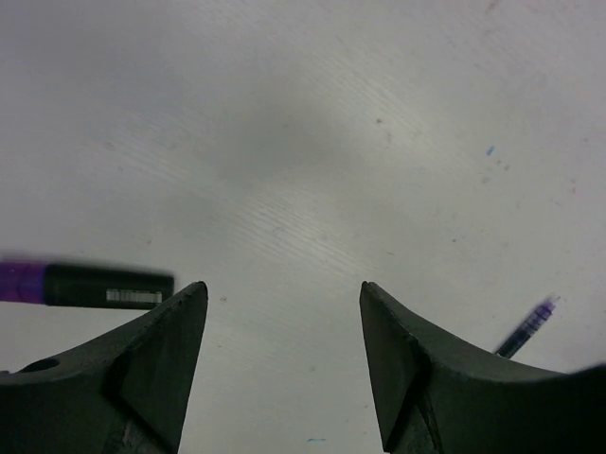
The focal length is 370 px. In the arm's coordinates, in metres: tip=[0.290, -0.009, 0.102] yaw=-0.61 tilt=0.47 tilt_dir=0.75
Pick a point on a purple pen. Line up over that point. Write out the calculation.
Purple pen: pixel (540, 316)
Spot straight below the gripper: (278, 213)
Offset right in the image ≈ 0.209 m
Offset up in the image ≈ -0.094 m
Image right, in the arm's axes = (cos(yaw), sin(yaw)) = (cos(-0.61), sin(-0.61)) = (0.820, -0.573)
Image up, in the arm's axes = (-sin(yaw), cos(yaw)) = (0.573, 0.820)
Move = offset right * image right + offset up * image up = 0.209 * (0.820, -0.573) + (-0.094) * (0.573, 0.820) = (0.118, -0.197) m
New position = tip + move = (0.290, -0.009) + (0.118, -0.197) = (0.408, -0.206) m
Length of the move = sqrt(0.118^2 + (-0.197)^2) = 0.230 m
Already lined up (within 0.02 m)? 0.230 >= 0.02, so no
